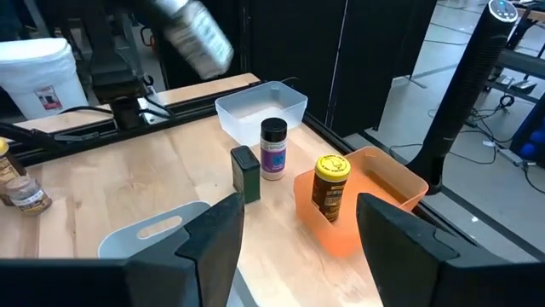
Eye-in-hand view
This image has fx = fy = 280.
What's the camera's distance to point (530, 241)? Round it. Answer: 55 inches.
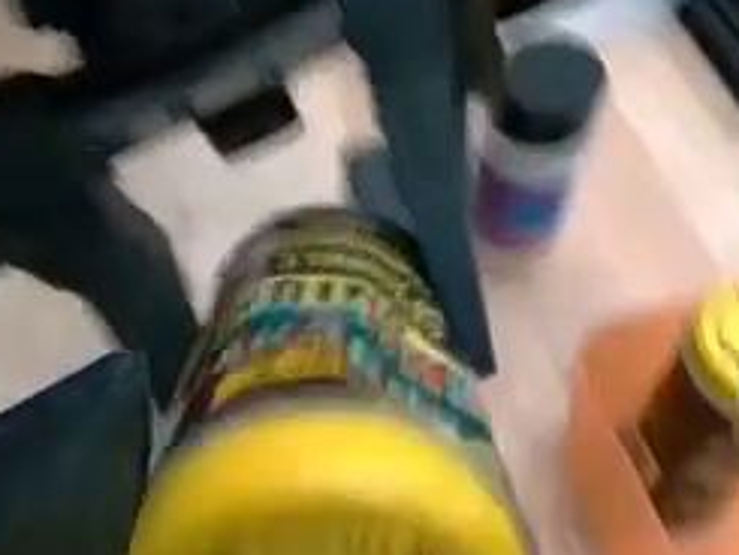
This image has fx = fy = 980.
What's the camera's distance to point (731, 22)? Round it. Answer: 21 inches.
